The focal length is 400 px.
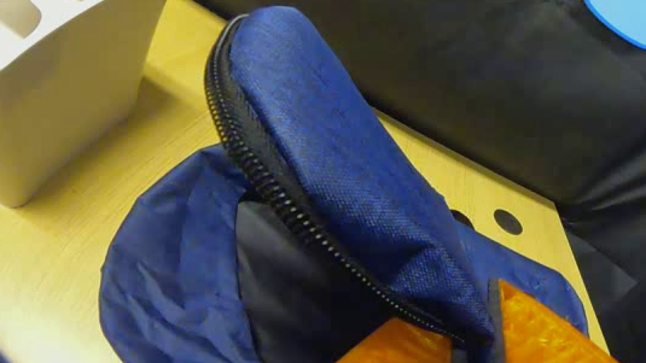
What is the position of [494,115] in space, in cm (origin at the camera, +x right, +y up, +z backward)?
(24.0, 10.6, -49.9)

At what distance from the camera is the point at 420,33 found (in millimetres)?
456

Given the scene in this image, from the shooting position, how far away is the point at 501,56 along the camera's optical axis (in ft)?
1.438

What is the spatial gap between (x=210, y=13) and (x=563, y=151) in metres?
0.610

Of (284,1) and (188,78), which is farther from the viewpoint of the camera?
(284,1)

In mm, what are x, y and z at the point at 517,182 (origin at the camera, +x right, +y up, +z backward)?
(312, -8, -571)

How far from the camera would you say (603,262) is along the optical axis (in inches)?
23.21

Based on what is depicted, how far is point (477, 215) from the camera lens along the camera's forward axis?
0.485m

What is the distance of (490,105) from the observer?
0.491m

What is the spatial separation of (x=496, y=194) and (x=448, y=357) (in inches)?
19.54

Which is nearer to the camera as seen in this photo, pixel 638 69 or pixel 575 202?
pixel 638 69

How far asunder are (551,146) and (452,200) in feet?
0.626

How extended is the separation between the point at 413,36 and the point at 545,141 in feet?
0.874

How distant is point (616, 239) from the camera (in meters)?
0.570

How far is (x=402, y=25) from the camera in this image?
458mm

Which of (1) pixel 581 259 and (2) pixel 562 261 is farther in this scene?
(1) pixel 581 259

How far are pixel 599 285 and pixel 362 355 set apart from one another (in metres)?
0.759

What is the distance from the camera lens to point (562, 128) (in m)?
0.477

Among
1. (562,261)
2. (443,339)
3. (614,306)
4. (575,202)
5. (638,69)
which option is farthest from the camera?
(614,306)

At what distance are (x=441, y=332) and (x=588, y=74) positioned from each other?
490 millimetres

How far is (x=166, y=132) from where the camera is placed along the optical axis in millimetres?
369

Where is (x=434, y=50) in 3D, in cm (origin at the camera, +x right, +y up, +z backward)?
(13.9, 19.6, -46.5)

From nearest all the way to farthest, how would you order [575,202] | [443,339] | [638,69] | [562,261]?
[443,339] → [638,69] → [562,261] → [575,202]
